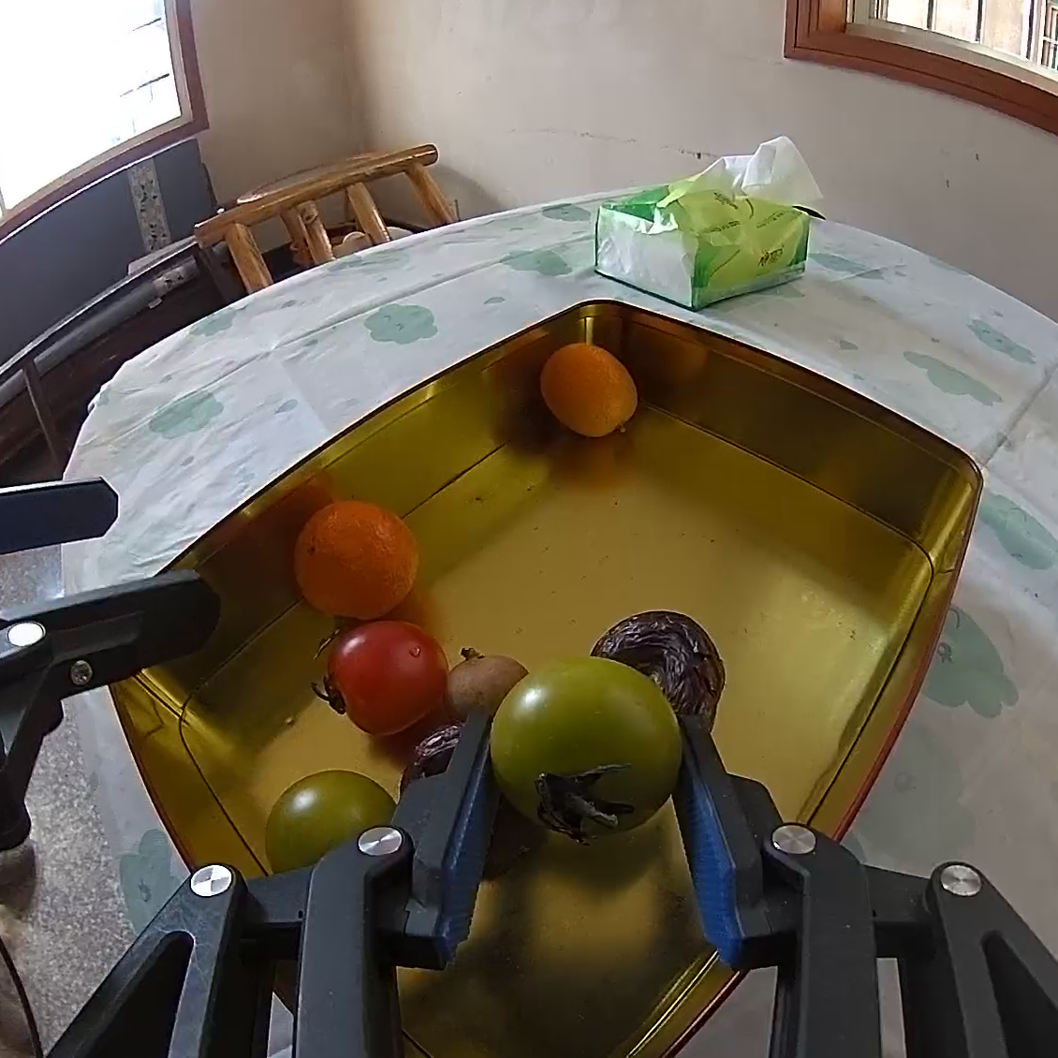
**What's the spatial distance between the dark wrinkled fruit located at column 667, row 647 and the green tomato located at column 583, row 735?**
Around 5.1 cm

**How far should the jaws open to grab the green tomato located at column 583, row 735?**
Around 3.4 cm

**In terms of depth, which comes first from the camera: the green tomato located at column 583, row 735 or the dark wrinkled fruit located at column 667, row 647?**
The green tomato

